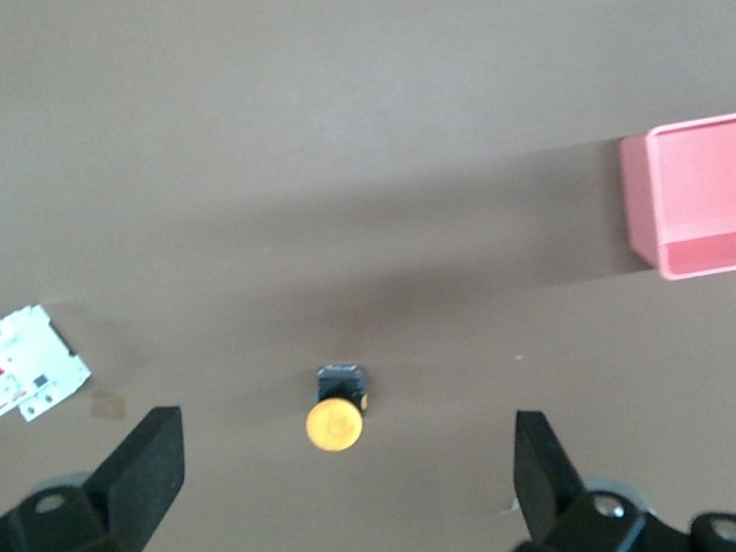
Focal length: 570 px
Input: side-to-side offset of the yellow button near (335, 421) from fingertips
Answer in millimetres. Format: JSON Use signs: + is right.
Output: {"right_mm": -28}
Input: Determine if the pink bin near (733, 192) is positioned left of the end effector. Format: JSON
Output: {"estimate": false}
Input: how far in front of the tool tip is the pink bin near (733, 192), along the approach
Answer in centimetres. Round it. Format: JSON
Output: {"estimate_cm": 30}
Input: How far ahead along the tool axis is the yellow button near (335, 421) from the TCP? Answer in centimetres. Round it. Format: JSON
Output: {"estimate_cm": 23}
